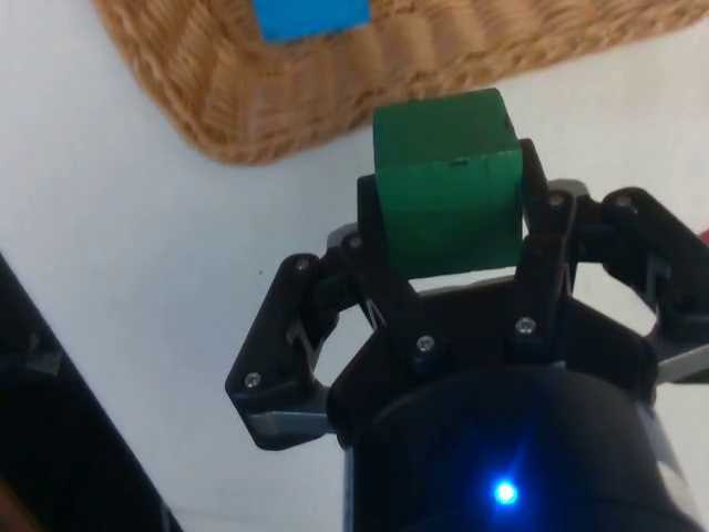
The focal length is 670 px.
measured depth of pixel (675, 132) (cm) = 39.9
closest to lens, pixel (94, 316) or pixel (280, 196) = pixel (280, 196)
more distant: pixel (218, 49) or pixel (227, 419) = pixel (227, 419)
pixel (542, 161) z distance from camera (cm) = 41.5
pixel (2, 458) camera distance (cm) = 163.4
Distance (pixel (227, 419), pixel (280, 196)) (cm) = 23.3
